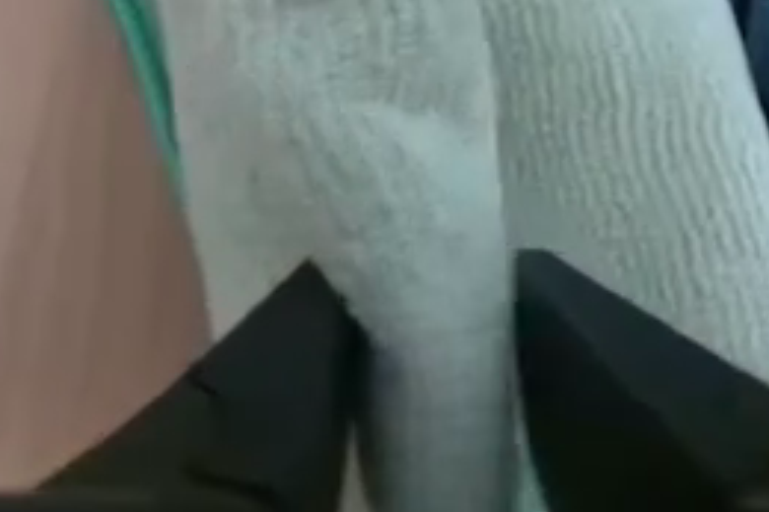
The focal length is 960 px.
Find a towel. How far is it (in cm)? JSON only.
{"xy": [430, 96], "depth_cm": 10.5}
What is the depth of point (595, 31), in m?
0.123
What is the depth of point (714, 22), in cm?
13.0
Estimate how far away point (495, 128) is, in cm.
11.1
